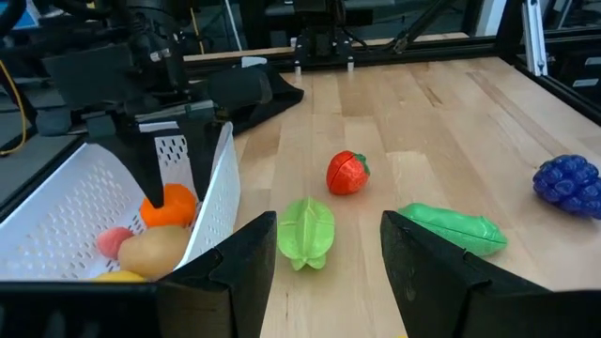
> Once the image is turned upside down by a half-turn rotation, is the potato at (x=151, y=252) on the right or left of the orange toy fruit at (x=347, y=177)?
right
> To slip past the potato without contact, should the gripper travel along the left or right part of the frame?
right
